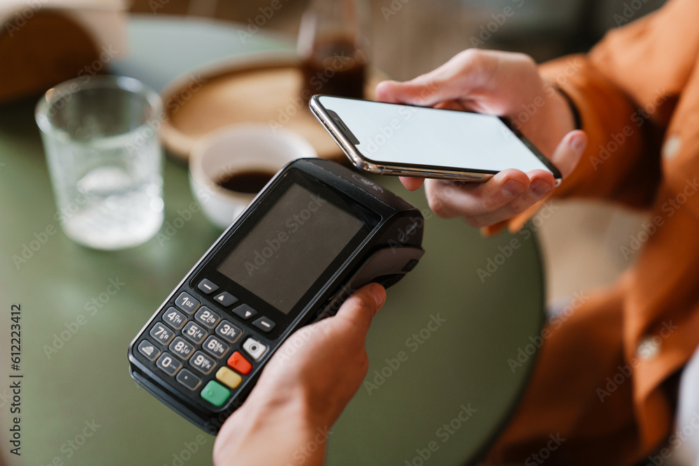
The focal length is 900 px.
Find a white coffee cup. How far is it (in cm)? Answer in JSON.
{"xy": [238, 163], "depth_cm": 60.8}
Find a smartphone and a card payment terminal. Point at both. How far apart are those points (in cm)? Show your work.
Smartphone: pixel (426, 139), depth ≈ 47.2 cm
Card payment terminal: pixel (271, 284), depth ≈ 45.3 cm
Gap across the image ≈ 10.9 cm
Depth gap = 47.2 - 45.3 = 1.9 cm
Distance = √(gap across the image² + depth gap²) = √(10.9² + 1.9²) = 11.1 cm
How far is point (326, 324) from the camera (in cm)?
44.0
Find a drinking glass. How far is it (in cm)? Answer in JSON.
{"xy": [103, 159], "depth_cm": 59.6}
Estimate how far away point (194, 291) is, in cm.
46.1
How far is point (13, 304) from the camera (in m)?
0.54
